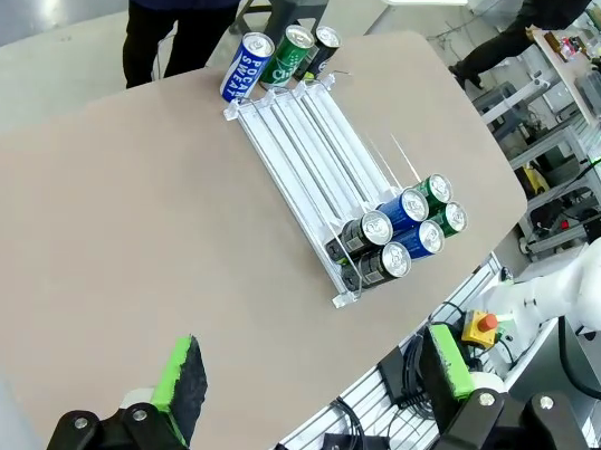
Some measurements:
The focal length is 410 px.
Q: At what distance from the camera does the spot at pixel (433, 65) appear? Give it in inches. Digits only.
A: 39.9
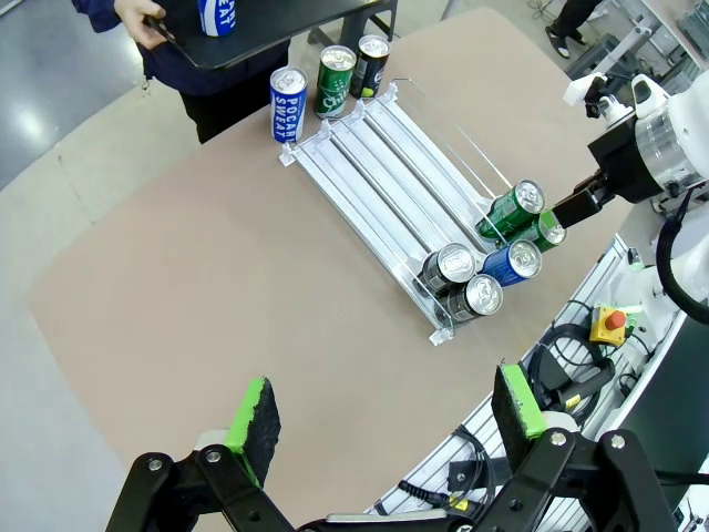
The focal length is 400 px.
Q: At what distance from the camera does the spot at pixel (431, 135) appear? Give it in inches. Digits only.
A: 26.6
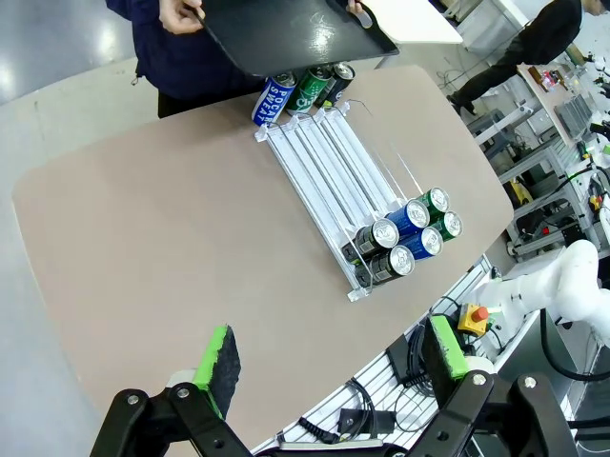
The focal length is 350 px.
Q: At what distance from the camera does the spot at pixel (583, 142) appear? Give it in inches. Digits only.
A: 79.0
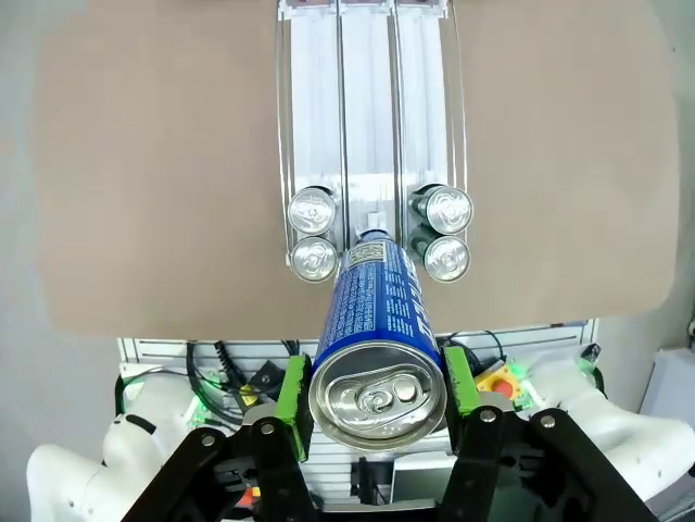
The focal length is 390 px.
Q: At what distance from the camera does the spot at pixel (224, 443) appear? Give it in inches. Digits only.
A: 3.9
